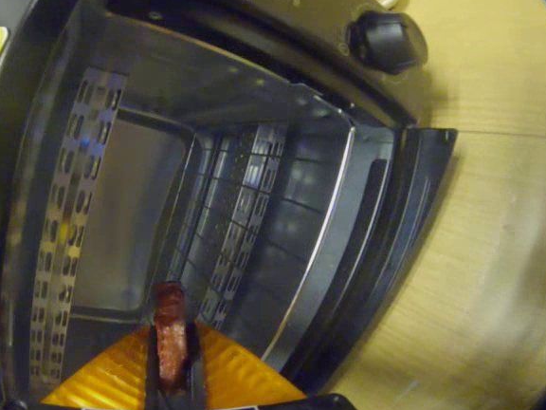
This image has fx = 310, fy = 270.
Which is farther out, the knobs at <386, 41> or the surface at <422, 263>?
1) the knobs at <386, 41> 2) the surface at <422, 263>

2) the surface at <422, 263>

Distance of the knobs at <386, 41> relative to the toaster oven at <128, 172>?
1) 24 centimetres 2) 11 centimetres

1) 24 centimetres

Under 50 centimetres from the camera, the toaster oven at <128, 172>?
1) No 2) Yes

2) Yes

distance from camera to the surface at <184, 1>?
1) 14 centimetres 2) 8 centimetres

2) 8 centimetres

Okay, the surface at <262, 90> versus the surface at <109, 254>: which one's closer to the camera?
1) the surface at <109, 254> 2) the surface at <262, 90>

2) the surface at <262, 90>

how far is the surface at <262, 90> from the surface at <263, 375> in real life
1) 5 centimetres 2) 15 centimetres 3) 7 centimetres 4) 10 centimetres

2) 15 centimetres

